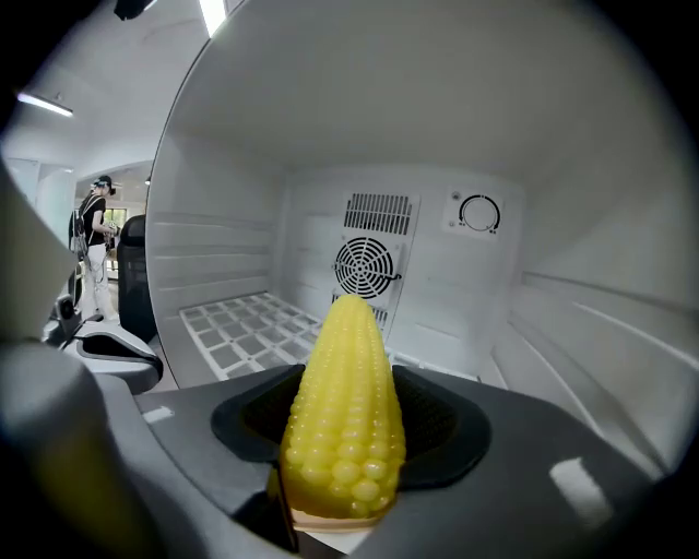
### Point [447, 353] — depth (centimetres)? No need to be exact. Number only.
18

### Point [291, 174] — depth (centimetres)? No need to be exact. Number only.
25

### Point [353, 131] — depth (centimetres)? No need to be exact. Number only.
13

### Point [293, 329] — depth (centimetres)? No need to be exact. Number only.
20

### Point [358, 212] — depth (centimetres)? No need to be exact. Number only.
22

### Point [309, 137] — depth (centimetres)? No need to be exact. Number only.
15

